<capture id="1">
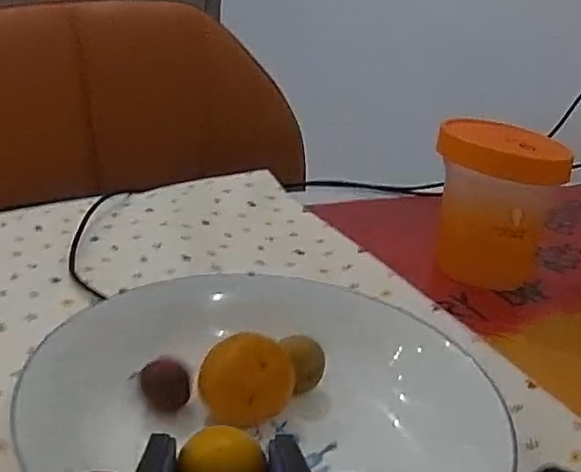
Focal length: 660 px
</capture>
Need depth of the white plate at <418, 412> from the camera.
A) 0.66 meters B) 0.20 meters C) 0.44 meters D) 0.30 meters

D

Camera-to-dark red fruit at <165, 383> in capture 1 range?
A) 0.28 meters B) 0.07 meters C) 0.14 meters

A

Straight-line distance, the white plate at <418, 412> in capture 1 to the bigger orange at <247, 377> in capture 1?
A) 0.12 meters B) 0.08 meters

B

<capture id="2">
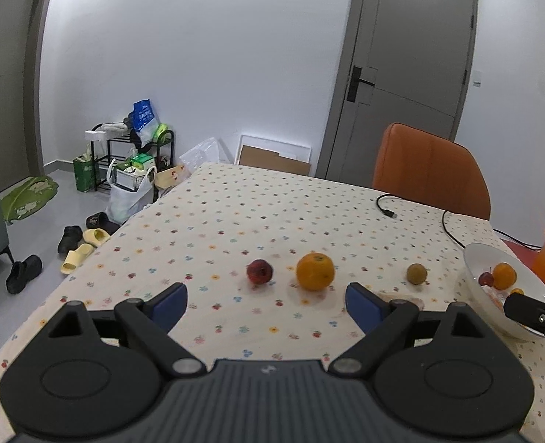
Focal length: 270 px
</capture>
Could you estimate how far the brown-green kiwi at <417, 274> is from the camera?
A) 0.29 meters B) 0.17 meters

A

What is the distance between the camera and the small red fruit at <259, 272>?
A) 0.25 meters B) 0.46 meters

A

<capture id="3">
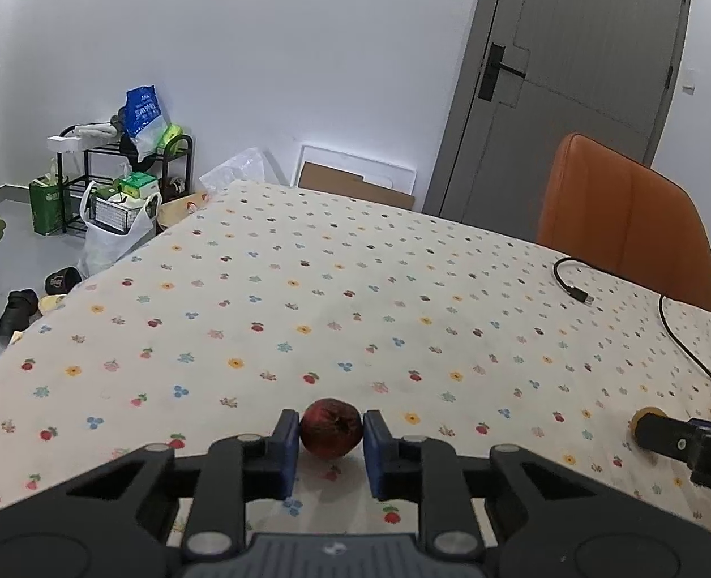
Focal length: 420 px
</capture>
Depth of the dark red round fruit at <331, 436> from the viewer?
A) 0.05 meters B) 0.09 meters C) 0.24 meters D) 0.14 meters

D

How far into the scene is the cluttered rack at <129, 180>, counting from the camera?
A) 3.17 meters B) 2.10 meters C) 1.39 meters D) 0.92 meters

C

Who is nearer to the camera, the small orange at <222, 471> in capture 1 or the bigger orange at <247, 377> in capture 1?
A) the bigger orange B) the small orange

B

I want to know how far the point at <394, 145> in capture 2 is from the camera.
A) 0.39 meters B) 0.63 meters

B

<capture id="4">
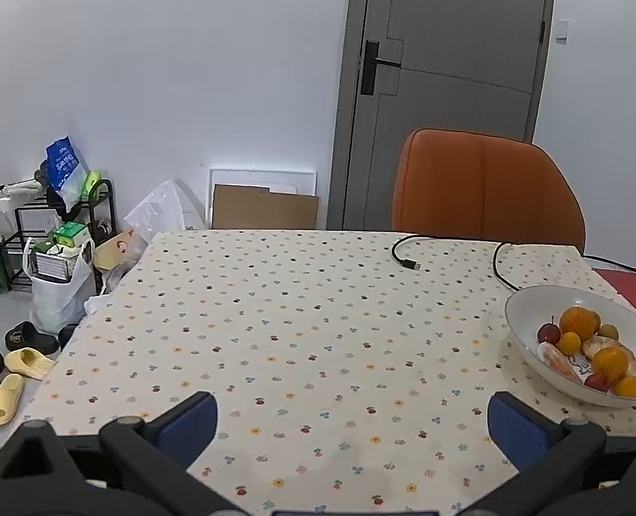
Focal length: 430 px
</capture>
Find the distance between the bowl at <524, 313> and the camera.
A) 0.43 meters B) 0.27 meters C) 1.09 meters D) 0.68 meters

A

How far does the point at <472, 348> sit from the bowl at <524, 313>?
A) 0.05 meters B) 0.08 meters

B

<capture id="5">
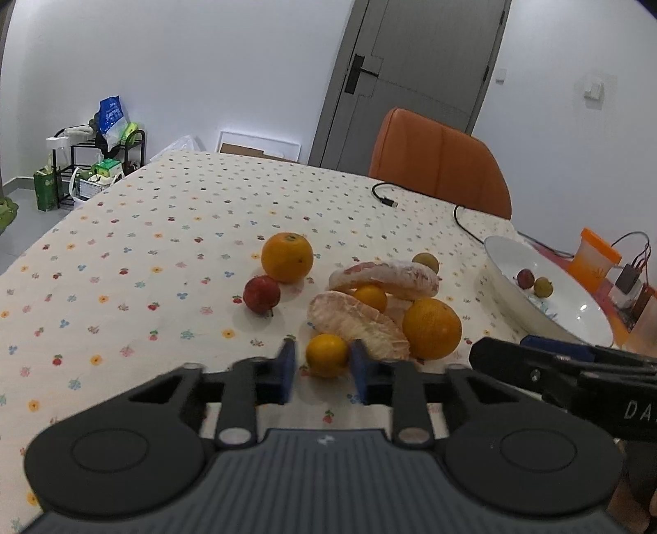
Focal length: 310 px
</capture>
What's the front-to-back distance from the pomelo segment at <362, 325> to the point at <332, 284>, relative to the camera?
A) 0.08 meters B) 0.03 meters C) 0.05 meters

C

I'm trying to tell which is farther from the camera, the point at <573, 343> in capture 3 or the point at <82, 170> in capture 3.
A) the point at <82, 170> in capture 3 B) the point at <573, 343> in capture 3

A

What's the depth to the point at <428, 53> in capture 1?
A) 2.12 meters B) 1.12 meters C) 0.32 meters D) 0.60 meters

B

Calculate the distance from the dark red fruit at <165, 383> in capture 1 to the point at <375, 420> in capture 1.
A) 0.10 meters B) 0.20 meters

A

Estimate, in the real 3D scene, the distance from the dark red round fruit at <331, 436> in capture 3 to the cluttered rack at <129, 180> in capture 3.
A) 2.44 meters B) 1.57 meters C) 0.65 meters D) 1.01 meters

B

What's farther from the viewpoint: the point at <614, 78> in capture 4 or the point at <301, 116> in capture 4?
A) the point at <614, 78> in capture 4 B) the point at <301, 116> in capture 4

B

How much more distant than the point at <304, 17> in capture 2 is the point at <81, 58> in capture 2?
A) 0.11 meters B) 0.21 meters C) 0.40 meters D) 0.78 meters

B

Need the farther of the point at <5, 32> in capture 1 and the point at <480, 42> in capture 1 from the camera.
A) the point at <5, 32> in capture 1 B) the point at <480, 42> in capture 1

B

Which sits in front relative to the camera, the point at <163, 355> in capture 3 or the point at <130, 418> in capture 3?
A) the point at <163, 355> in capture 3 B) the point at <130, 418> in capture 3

B

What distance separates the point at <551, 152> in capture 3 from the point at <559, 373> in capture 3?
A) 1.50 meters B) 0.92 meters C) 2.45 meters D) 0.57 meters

A

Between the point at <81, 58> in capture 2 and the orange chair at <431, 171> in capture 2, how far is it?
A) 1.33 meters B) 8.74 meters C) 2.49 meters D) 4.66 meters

C

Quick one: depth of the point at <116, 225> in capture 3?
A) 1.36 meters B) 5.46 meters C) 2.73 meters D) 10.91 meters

A

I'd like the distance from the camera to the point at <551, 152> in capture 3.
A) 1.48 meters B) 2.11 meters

A

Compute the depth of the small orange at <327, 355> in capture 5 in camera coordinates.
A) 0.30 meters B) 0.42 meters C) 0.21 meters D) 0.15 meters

D

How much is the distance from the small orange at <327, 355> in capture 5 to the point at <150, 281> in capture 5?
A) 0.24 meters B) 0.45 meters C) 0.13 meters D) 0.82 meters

C

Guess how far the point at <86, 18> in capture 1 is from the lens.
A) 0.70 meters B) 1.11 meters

A

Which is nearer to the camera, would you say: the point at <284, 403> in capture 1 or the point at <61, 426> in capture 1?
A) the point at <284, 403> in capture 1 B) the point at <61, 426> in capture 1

B

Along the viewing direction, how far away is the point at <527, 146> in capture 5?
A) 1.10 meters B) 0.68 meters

A

